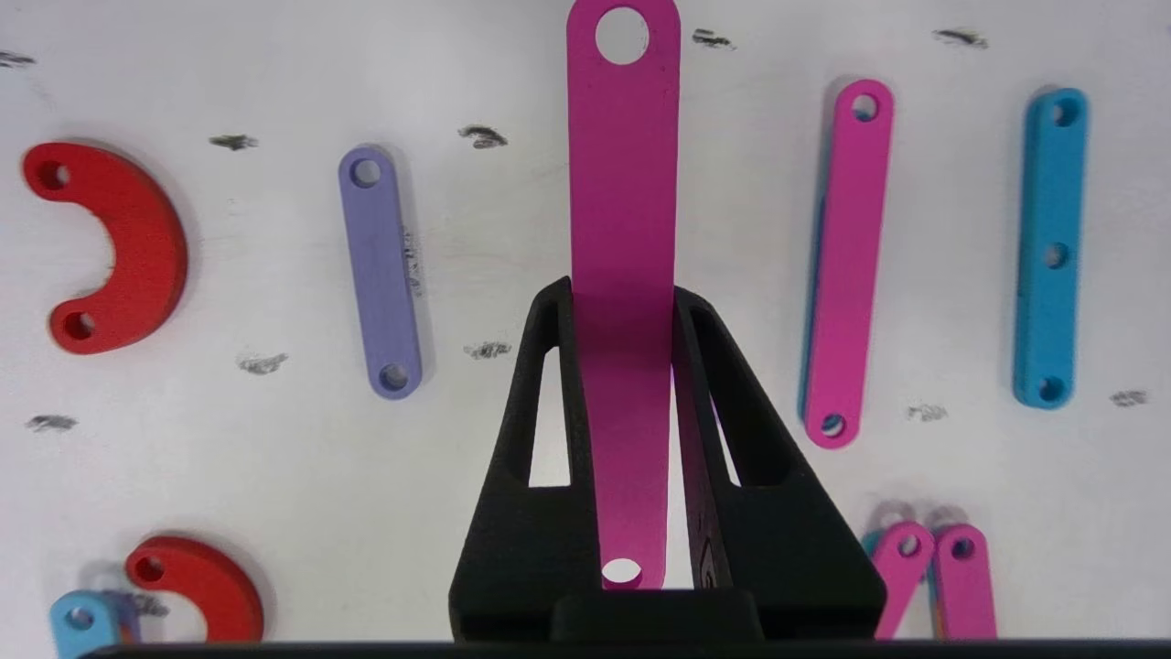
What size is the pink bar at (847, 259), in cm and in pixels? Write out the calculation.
Physical span ~ 13.1 cm
Edges: (827, 448), (867, 79)
Apparent span = sqrt((867 - 827)**2 + (448 - 79)**2) = 371 px
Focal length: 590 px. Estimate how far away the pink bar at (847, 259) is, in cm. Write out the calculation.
Depth = focal length * physical span / apparent span = 590 * 13.1 / 371 = 20.8 cm
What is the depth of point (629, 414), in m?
0.129
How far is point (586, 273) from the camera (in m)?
0.120
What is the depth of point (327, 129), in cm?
20.6
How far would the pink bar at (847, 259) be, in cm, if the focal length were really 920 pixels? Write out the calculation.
Depth = focal length * physical span / apparent span = 920 * 13.1 / 371 = 32.5 cm
